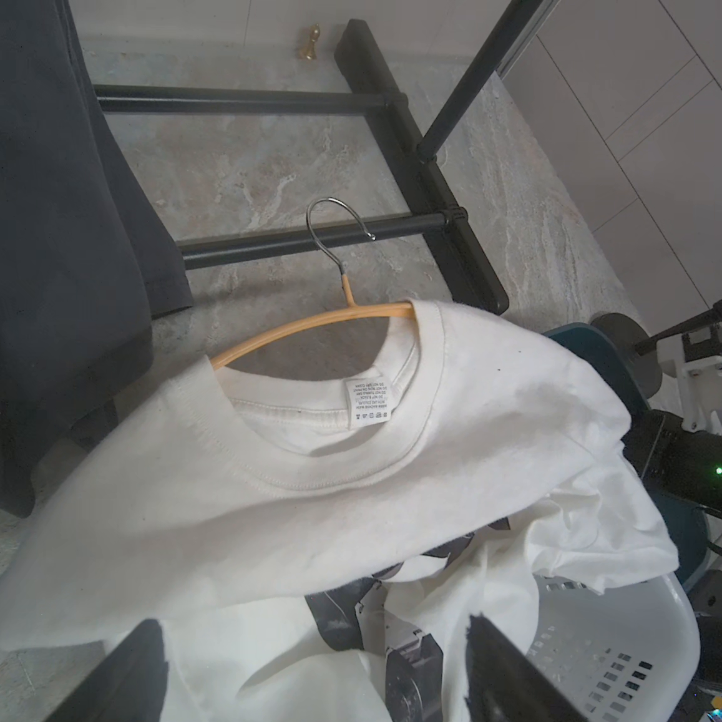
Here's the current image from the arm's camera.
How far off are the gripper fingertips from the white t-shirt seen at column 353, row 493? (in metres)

0.129 m

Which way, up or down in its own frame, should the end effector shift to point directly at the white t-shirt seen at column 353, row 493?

down

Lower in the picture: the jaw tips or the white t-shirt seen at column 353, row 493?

the jaw tips

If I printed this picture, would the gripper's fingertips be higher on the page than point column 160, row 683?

yes

